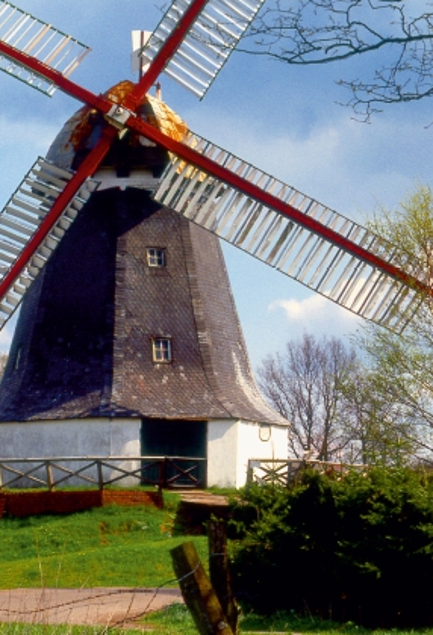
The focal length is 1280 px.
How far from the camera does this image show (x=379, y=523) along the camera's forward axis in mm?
14807

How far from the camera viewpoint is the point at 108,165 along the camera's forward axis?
30810 millimetres

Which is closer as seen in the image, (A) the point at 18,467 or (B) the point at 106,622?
(B) the point at 106,622

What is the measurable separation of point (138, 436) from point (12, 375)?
4.15 m

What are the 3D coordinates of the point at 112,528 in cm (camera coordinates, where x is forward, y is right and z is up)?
(2758, -225, -458)

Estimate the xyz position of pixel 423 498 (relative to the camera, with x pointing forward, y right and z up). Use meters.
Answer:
(14.81, 2.37, -2.08)

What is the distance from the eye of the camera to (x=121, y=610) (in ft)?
51.4

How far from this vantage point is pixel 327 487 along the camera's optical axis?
50.4 feet

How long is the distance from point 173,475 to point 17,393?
14.9ft

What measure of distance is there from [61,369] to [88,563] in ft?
31.7

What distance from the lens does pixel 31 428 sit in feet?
103

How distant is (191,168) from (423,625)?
616 inches

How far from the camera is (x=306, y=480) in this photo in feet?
51.7

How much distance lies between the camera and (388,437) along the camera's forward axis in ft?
104

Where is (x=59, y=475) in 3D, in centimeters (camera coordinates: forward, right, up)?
(3088, -381, -384)

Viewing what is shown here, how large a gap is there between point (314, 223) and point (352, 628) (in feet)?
46.8

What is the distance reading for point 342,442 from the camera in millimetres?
57931

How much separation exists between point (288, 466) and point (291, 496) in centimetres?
1664

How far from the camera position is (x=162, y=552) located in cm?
2359

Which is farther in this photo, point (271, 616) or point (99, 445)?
point (99, 445)
